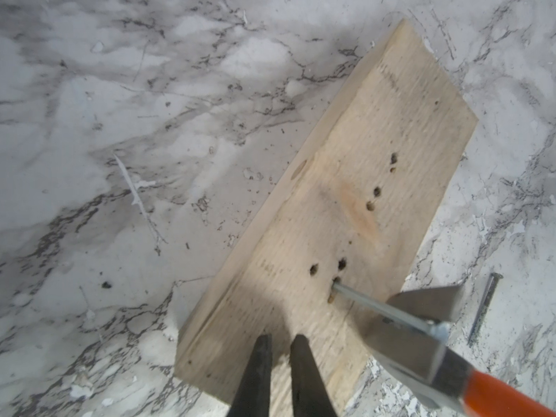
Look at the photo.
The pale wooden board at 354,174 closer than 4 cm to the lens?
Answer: no
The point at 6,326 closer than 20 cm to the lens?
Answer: yes
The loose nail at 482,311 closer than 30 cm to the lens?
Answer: yes
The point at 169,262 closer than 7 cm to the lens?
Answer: no
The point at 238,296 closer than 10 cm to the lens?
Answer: yes
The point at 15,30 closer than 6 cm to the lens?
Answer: no
